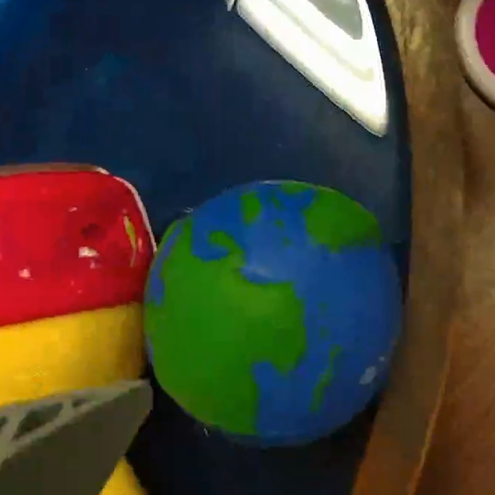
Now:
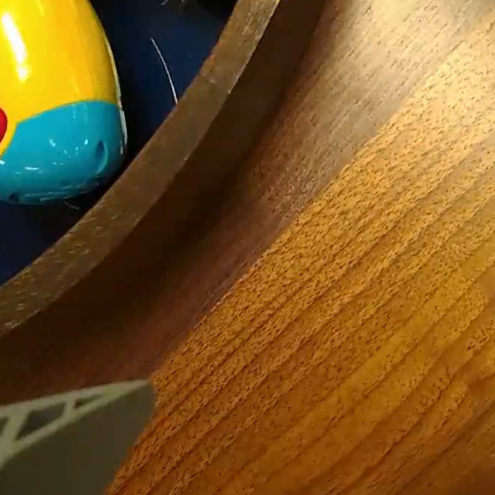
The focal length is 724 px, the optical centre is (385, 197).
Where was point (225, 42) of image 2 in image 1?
out of view
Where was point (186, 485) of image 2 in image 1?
out of view
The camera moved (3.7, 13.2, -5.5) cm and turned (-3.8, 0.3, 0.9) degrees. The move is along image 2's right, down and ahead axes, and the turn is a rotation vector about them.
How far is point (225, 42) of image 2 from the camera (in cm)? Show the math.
Same point in image 1: out of view, so can't triangulate
Depth by eye ≈ 23.1 cm
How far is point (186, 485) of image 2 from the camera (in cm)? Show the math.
Same point in image 1: out of view, so can't triangulate
Depth by eye ≈ 26.0 cm
